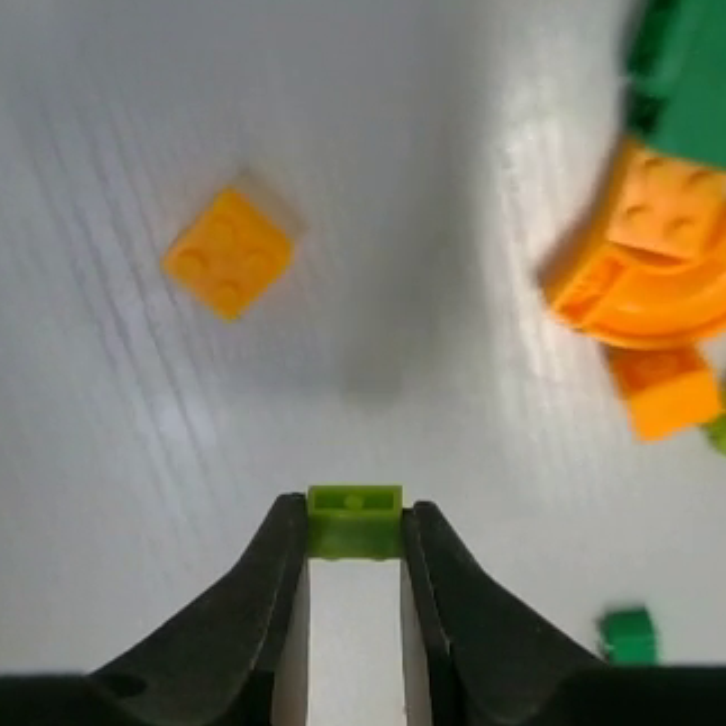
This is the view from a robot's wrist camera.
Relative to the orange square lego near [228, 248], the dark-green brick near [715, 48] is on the right in the image.
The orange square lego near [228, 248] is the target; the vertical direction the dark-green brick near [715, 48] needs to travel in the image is down.
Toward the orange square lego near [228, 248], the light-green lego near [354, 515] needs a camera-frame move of 2.1 centimetres to the left, 4.3 centimetres up and 0.6 centimetres forward.
